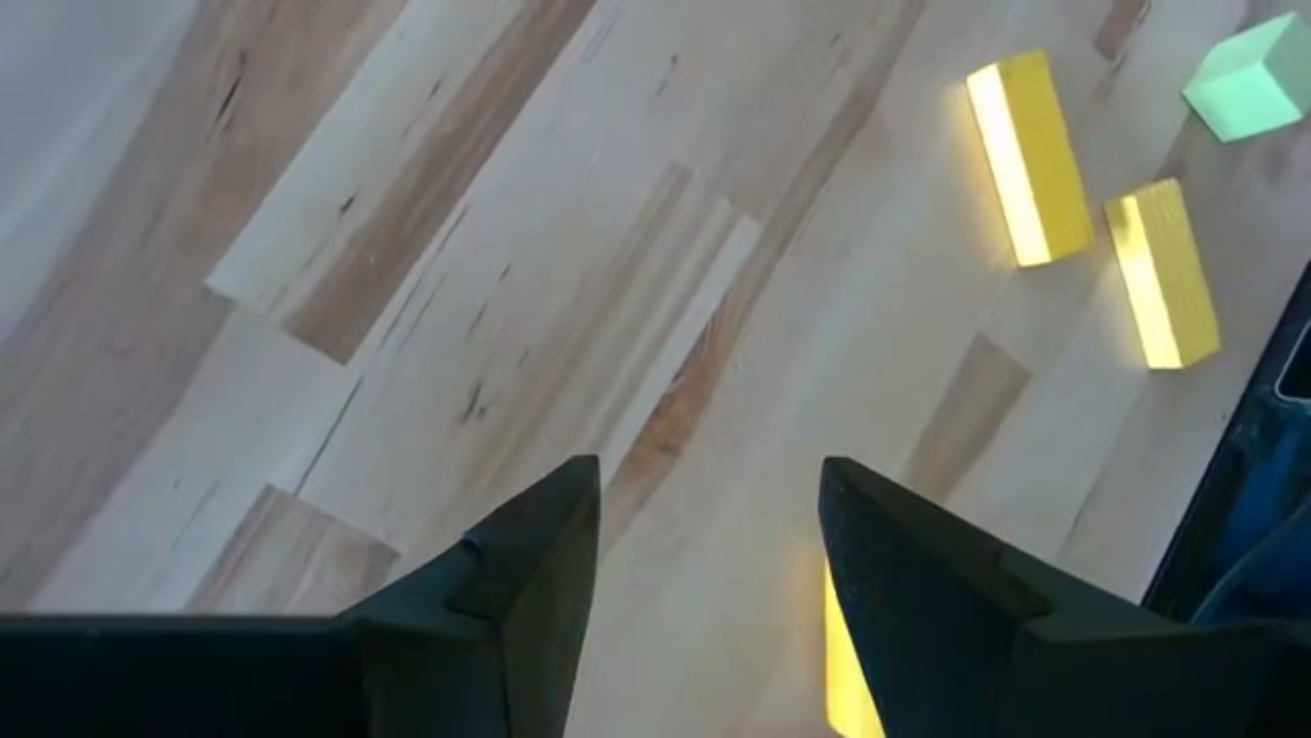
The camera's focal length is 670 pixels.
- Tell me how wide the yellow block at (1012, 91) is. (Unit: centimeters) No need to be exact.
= 3
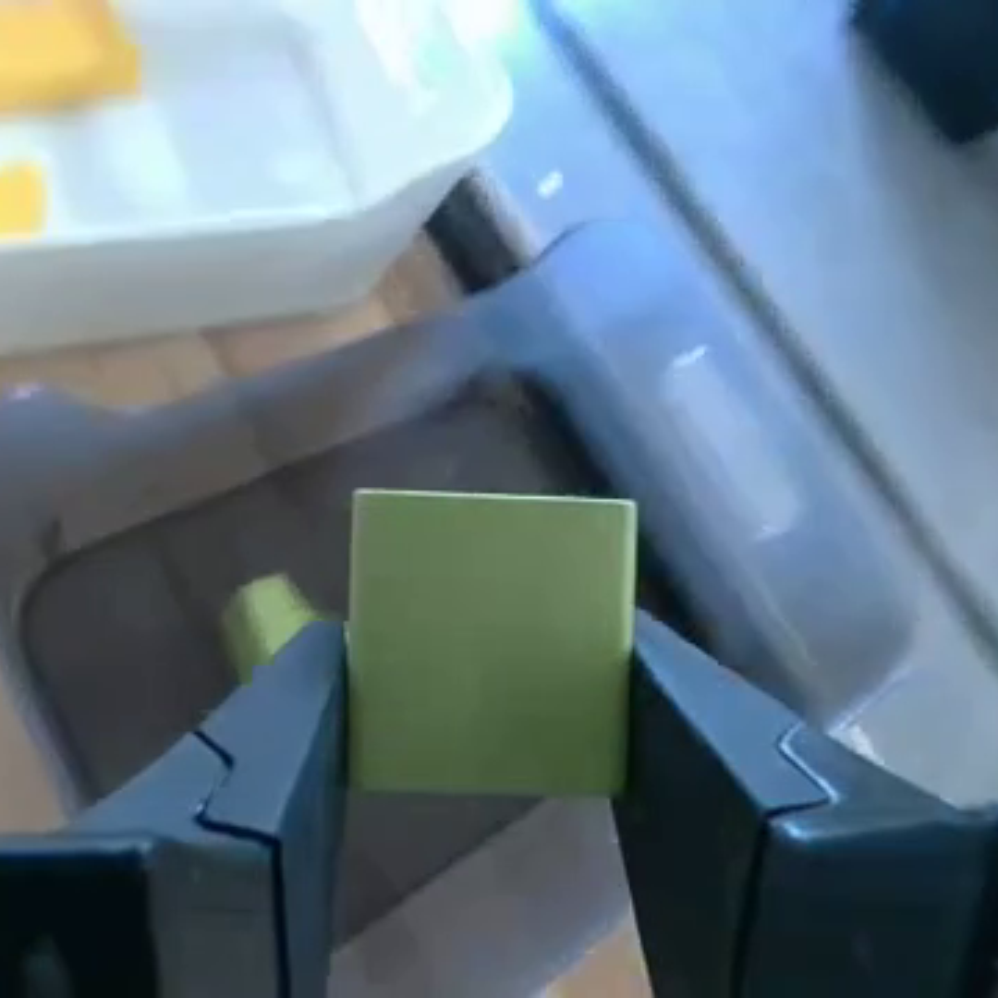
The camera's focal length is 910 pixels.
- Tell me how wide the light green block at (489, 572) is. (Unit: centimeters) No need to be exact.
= 3
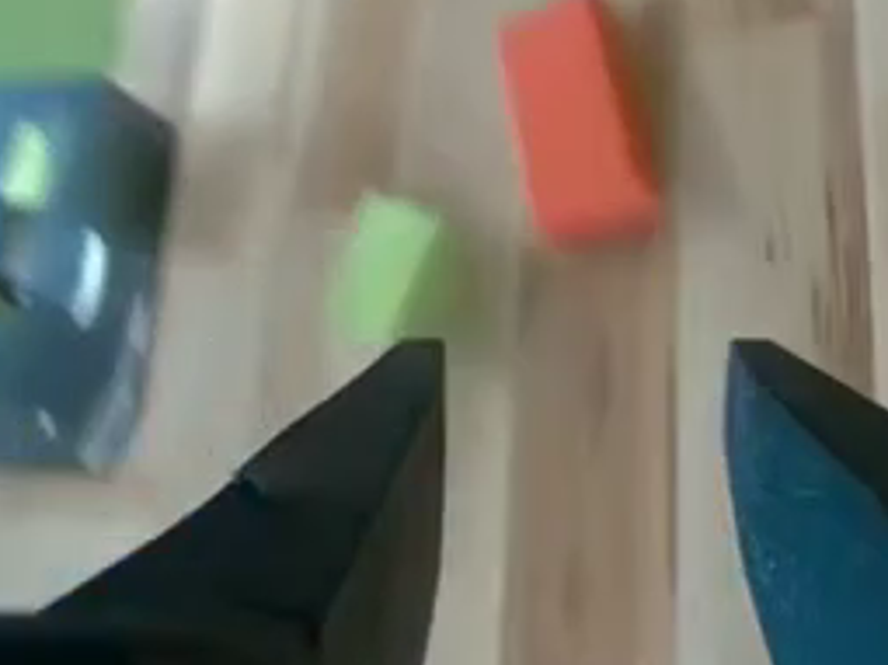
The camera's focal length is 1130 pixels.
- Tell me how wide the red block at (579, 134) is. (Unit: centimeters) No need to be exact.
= 3
